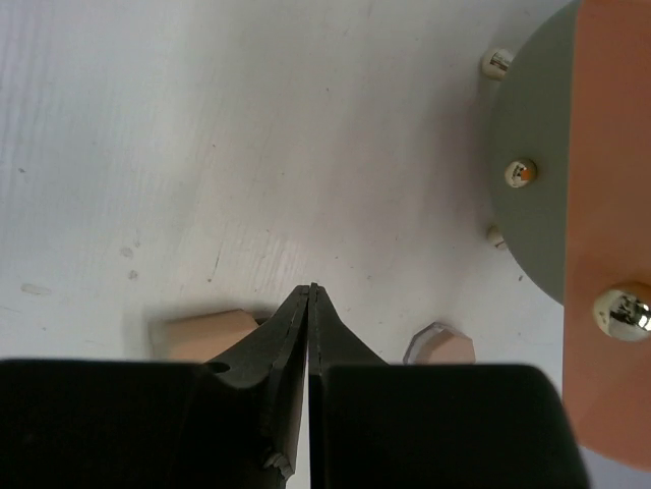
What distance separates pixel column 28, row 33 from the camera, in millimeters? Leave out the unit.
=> 195
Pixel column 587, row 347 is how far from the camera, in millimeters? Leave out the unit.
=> 180
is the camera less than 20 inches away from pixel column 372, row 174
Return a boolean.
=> true
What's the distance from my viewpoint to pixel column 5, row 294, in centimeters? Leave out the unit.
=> 22.2
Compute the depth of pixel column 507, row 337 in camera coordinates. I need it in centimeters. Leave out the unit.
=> 45.0
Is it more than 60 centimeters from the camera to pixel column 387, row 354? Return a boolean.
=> false
